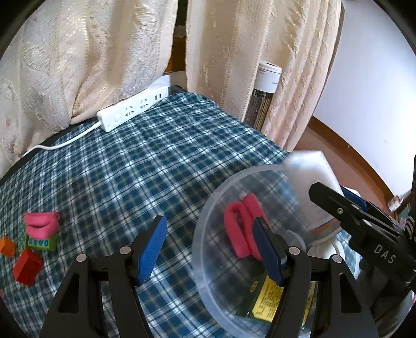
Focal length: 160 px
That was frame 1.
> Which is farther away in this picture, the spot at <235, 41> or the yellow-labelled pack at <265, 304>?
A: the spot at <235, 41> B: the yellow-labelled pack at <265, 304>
A
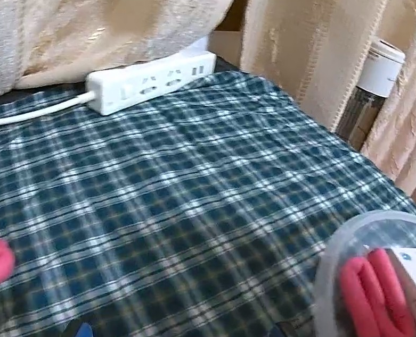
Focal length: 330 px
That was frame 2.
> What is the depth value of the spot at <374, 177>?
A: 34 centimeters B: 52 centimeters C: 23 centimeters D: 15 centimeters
A
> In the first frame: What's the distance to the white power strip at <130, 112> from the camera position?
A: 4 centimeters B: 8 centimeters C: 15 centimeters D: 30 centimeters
D
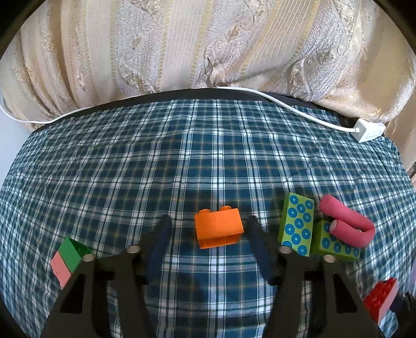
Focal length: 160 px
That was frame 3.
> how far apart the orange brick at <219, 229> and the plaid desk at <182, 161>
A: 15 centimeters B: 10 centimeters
B
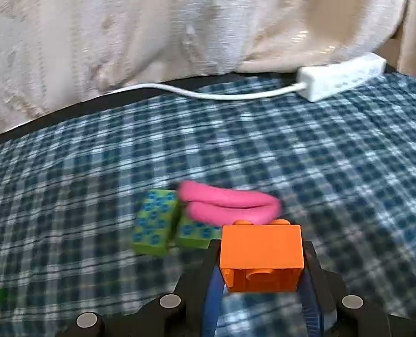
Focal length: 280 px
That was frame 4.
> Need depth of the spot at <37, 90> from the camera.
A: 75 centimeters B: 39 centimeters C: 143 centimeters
B
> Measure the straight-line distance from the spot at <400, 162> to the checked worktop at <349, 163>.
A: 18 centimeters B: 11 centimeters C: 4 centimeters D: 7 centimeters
D
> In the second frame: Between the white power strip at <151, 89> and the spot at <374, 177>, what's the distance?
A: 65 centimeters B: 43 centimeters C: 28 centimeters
C
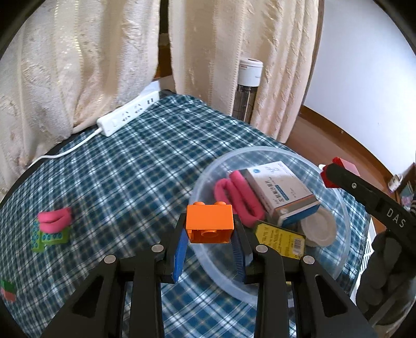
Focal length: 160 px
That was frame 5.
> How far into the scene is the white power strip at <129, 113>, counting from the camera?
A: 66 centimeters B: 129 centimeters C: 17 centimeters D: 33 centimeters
D
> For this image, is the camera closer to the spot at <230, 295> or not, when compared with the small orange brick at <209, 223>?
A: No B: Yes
A
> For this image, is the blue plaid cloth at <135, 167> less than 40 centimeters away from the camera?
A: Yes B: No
A
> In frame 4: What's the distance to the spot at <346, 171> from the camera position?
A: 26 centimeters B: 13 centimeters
A
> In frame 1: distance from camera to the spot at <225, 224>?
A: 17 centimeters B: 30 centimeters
A
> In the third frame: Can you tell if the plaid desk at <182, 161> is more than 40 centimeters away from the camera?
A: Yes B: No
B
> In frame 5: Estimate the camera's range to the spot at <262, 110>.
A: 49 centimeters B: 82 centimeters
B
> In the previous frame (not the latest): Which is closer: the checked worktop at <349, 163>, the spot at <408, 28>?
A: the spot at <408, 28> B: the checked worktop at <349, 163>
B
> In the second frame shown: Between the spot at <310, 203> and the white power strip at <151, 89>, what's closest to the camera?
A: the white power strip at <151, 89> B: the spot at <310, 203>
B
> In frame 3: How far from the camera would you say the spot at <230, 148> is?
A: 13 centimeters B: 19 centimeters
B
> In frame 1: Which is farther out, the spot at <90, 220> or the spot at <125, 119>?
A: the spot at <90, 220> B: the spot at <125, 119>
B
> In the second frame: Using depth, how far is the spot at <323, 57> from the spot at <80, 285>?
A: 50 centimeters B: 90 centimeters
A
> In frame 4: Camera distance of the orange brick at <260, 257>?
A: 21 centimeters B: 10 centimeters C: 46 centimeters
B
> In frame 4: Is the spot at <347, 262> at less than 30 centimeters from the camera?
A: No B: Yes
B
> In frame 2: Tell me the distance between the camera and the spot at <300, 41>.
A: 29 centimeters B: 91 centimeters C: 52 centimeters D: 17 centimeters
C
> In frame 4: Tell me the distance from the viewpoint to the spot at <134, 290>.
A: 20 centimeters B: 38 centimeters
A
